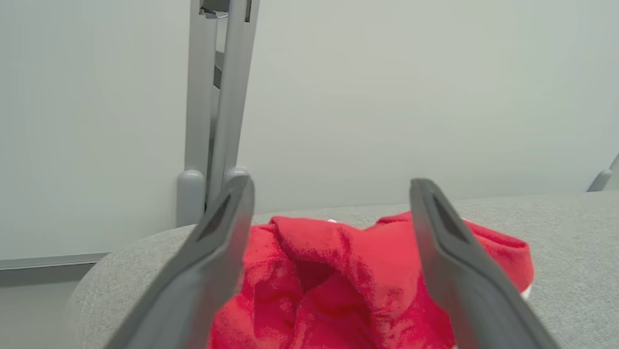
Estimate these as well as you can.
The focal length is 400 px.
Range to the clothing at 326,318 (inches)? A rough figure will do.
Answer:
7 in
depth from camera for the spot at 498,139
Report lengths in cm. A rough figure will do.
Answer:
79 cm
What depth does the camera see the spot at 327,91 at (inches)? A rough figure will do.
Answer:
24 in
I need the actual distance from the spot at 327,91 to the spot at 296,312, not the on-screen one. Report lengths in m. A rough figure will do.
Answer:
0.48 m
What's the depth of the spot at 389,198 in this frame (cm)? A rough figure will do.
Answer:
79 cm
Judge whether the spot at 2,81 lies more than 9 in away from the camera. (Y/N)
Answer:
Y
